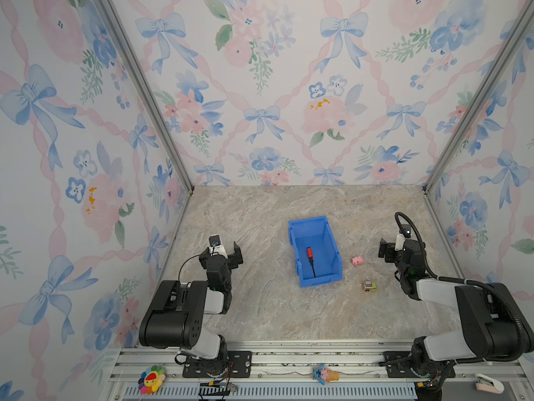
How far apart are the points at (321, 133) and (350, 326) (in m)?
0.745
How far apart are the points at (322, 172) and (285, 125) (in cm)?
30.1
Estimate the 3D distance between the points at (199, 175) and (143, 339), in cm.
88.7
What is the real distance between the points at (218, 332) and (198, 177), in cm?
72.5
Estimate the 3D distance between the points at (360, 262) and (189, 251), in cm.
68.3
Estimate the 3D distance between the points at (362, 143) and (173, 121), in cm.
77.7
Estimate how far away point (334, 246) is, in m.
0.893
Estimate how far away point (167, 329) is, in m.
0.445
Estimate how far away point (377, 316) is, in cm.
85.0
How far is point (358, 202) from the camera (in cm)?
117.1
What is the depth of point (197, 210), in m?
1.140
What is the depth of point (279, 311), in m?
0.861
